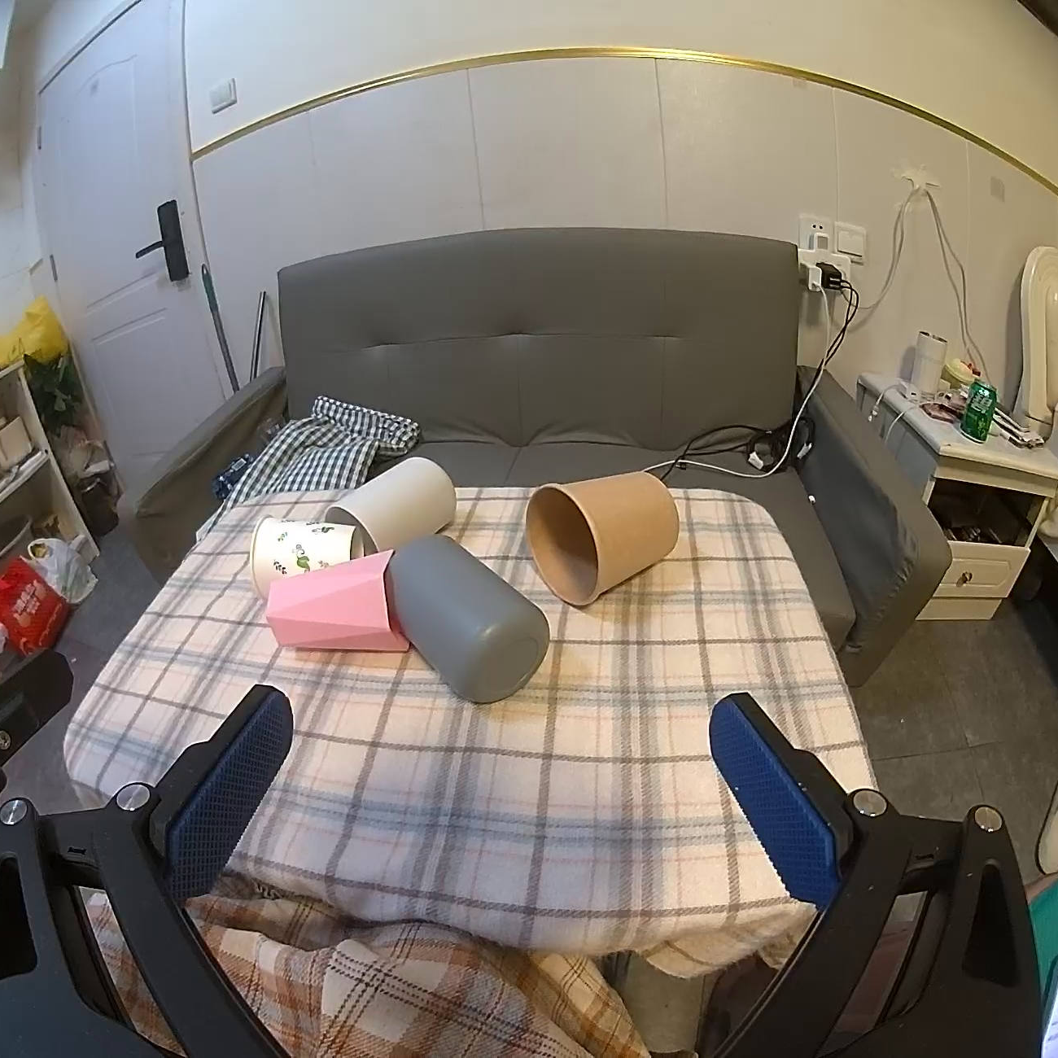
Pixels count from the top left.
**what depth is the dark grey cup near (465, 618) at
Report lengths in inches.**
11.0 inches

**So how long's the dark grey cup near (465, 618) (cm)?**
11.5 centimetres

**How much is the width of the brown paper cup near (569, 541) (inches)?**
3.0 inches

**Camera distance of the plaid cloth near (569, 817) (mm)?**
235 millimetres

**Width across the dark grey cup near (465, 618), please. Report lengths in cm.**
6.6 centimetres

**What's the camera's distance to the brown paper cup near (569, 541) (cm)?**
40.1 centimetres

